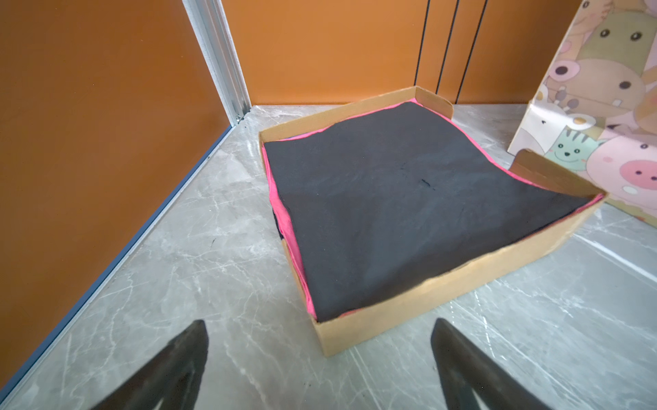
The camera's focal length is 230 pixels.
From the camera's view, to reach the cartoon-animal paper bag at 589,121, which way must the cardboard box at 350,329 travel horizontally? right
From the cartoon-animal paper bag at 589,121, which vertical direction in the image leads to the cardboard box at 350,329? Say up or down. down
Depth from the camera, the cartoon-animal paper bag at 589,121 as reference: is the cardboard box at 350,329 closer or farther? closer
